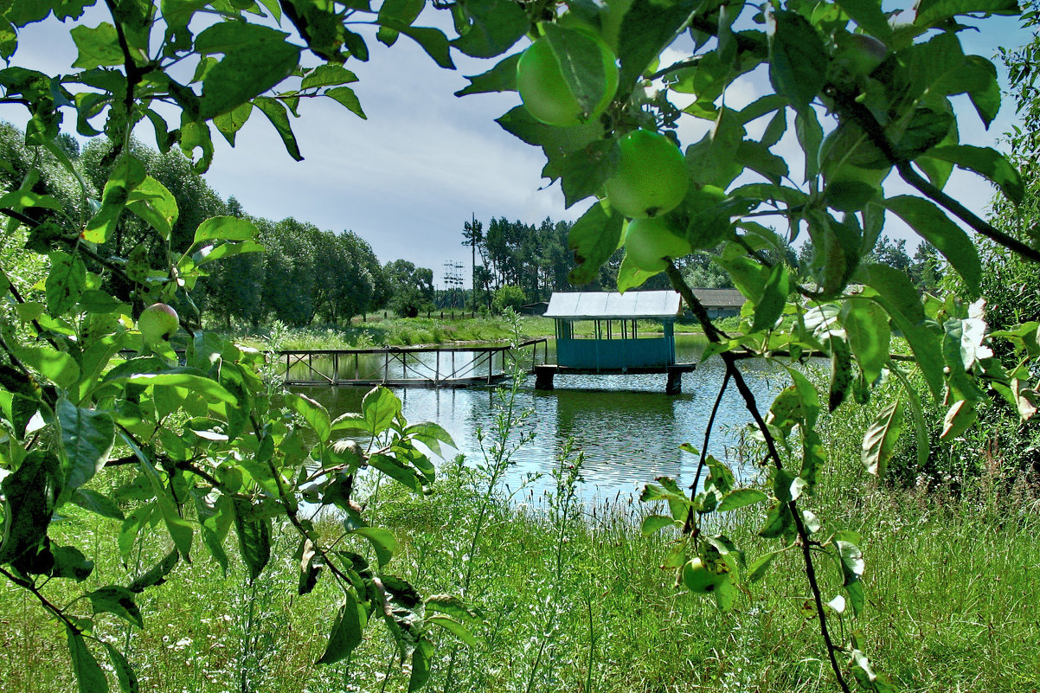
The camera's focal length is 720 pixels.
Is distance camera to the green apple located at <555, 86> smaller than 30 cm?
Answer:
no
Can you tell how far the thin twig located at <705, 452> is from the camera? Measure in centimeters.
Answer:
46.4 cm
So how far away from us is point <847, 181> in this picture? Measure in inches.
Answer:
16.2 in
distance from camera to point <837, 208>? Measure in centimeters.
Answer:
41.2 cm
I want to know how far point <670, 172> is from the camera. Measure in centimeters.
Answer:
41.4 cm
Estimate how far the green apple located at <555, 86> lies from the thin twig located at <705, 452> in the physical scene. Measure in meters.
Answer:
0.245 m
